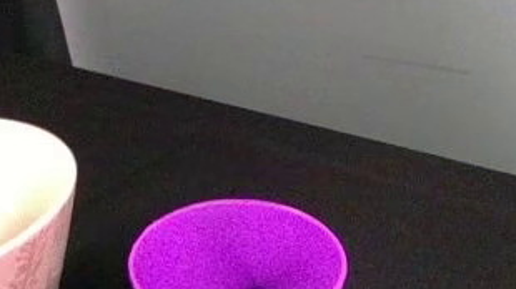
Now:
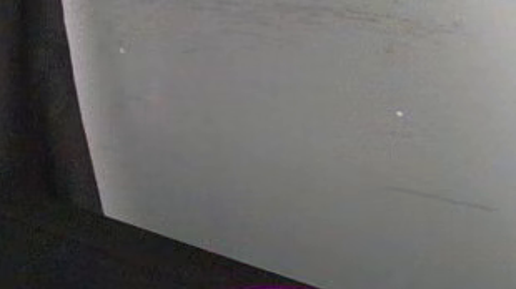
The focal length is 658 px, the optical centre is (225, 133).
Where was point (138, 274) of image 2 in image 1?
[114, 113]
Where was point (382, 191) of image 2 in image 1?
[359, 61]
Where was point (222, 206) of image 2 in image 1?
[199, 86]
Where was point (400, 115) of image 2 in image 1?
out of view
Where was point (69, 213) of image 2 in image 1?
[42, 66]
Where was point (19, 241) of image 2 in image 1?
out of view
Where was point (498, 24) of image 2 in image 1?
out of view
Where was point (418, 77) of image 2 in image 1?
out of view
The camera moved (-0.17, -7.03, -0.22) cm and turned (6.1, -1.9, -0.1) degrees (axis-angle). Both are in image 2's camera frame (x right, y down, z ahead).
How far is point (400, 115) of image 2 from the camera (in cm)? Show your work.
Match in image 1: out of view, so can't triangulate
Depth by eye ≈ 71.7 cm
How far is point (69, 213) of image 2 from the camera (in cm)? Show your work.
Match in image 1: (42, 66)
Lens distortion: small
Corrected for the turn = (42, 66) rotated by (-6.1, 1.9, 0.1) degrees = (66, 136)
Shift in y = 136 - 213 = -77 px
Pixels from centre = 136 - 133 = 3 px
Depth = (focal length × move down - pixels from centre × move ahead) / shift = (658 × (-7.03) - 3 × (-0.22)) / (-77) = (-4625.74 - (-0.66)) / (-77) = -4625.08 / (-77) = 60.1 cm
